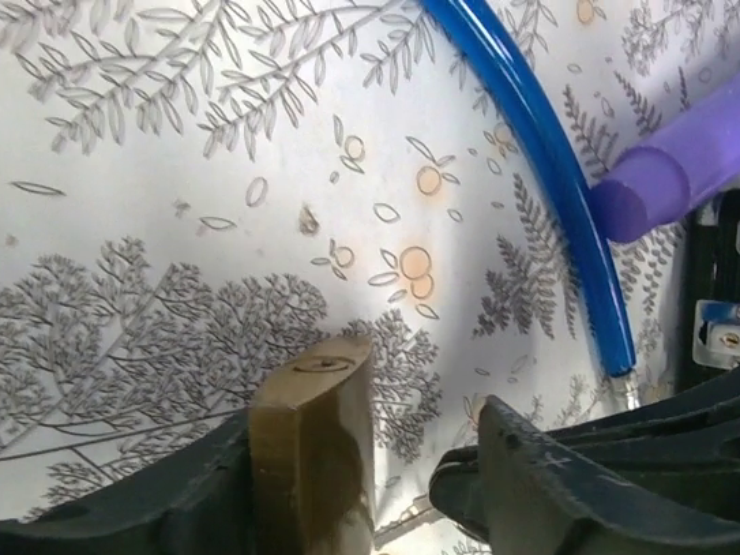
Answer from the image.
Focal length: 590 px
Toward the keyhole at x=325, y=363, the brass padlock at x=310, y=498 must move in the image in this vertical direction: up.
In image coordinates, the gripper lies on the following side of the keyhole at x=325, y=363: right.
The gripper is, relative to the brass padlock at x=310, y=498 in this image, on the right.
